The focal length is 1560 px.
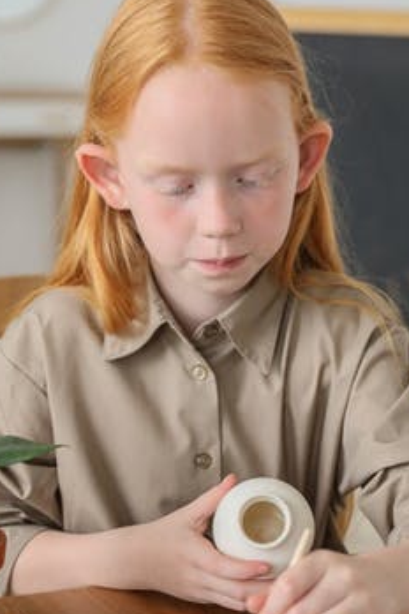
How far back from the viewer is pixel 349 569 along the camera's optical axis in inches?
41.5

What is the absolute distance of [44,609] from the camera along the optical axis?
119 cm

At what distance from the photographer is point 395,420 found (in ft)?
4.49

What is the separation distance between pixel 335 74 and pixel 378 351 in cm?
317

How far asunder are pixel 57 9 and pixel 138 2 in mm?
4682

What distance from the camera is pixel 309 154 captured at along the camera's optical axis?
136 centimetres

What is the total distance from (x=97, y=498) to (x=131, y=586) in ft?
0.52

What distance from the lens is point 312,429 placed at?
1.43 meters

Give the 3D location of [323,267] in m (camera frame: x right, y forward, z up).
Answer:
(0.11, 1.49, 0.04)

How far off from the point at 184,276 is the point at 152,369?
0.37ft

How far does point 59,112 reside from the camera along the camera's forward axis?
5567mm

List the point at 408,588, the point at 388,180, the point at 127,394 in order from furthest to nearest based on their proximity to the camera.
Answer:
1. the point at 388,180
2. the point at 127,394
3. the point at 408,588

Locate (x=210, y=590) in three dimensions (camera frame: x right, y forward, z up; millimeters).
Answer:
(5, 1177, -214)

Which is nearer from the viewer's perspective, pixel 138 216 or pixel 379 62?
pixel 138 216

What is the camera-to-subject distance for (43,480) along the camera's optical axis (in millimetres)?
1377

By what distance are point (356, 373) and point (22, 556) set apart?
341mm

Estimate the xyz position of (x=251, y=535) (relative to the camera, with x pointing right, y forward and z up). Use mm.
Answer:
(34, 1136, -166)

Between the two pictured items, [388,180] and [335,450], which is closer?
[335,450]

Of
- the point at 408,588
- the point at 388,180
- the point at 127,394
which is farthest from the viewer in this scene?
the point at 388,180

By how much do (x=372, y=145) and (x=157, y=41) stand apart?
10.6 feet

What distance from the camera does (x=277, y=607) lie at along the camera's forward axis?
3.29 ft

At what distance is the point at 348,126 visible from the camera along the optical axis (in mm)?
4437

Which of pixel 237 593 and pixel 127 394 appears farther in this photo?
pixel 127 394
